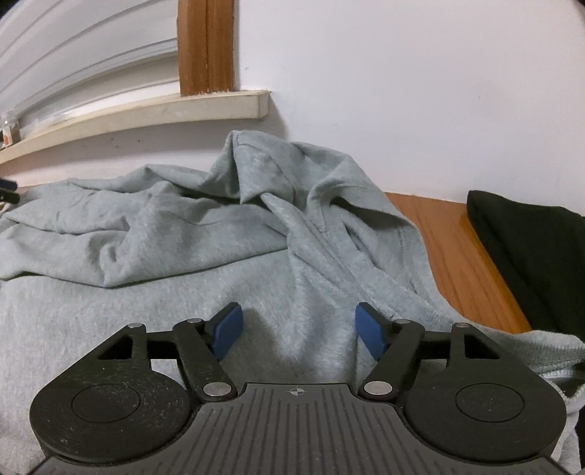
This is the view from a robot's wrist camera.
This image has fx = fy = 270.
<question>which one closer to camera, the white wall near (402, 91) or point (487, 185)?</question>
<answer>the white wall near (402, 91)</answer>
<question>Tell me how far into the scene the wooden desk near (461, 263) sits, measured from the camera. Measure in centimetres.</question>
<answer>approx. 21.7 cm</answer>
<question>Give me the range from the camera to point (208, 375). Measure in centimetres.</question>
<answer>approx. 6.3 cm</answer>
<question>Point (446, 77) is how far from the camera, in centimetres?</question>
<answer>approx. 22.6 cm</answer>
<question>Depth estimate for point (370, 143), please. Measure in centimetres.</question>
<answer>approx. 29.1 cm</answer>
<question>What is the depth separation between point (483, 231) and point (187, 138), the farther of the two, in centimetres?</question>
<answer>approx. 6.7 cm</answer>
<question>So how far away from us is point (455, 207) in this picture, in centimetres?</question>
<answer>approx. 30.5 cm</answer>
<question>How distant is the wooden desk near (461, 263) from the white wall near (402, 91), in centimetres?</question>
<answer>approx. 19.4 cm</answer>
